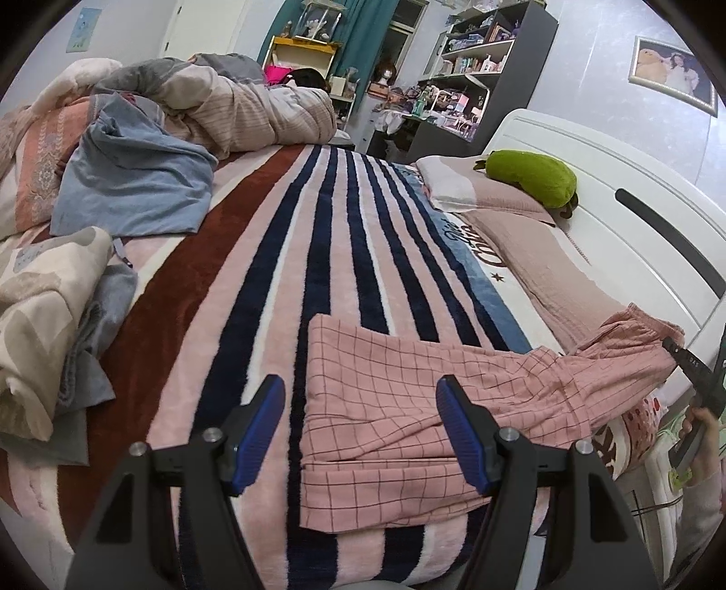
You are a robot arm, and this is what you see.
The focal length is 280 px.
### What's the depth to point (149, 362) (centimetres)? Tell me briefly.
18.0 cm from the camera.

### Where in the image do you see the pink checked pants, and how far from the camera (in centimetres)? Not visible? Then just say can't see it.
(409, 409), 20.8 cm

### Looking at this photo, what's the depth of point (322, 500) (centimetres)? Tell me briefly.
Looks like 13.8 cm.

